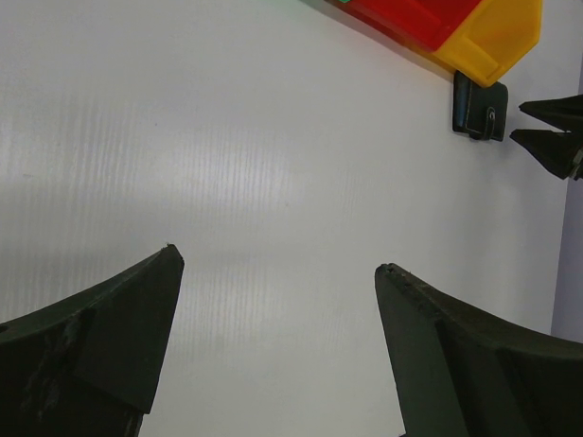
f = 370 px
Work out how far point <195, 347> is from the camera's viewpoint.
Measured from the camera, point <195, 347> is 27.0cm away.
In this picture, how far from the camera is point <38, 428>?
Point <38, 428> appears at a camera distance of 6.9cm.
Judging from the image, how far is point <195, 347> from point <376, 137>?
The segment joining point <195, 347> and point <376, 137> has a length of 25.7cm.
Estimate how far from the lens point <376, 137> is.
In this image, the depth of point <376, 137> is roughly 37.4cm.
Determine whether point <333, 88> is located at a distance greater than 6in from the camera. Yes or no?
Yes.
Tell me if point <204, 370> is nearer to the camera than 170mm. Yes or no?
No.
